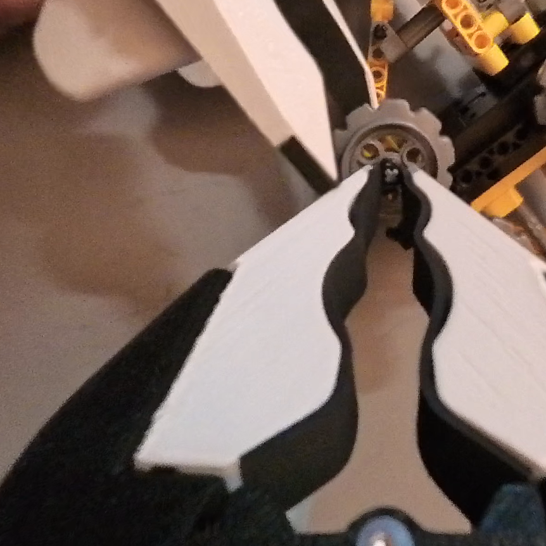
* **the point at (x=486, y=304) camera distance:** 8.2 centimeters
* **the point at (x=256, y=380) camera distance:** 7.9 centimeters
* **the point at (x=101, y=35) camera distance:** 12.6 centimeters
